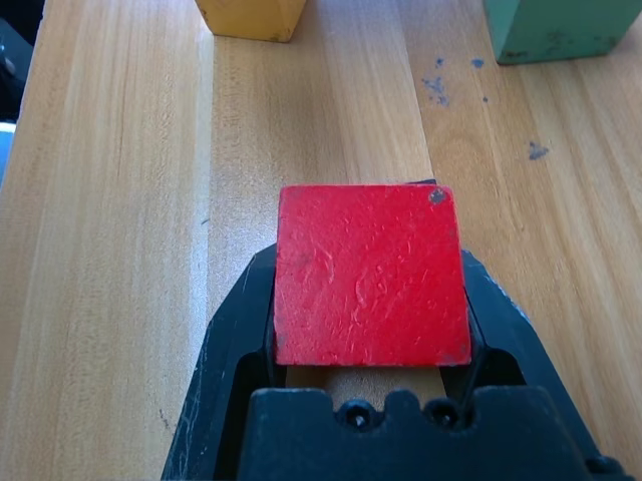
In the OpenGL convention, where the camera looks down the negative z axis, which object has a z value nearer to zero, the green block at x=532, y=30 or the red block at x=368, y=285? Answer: The red block
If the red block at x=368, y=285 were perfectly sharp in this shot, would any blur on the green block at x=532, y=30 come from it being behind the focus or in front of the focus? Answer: Behind the focus
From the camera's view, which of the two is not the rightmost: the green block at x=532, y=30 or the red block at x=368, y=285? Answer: The red block
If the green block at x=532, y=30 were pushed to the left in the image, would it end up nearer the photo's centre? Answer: Yes
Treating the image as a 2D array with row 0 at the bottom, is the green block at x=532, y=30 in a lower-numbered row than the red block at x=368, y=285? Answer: No
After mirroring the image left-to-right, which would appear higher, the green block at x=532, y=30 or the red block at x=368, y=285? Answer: The green block
